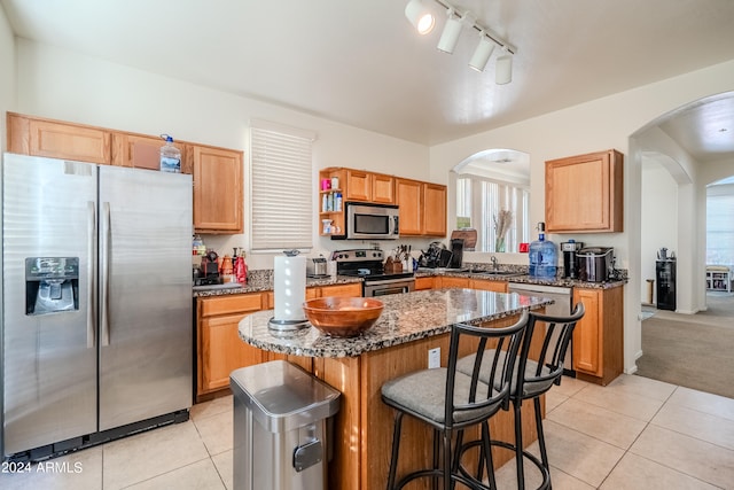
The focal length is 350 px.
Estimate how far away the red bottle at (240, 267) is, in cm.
333.6
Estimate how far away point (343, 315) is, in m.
1.353
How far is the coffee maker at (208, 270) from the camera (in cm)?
316.0
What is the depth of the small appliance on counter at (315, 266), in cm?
394.9
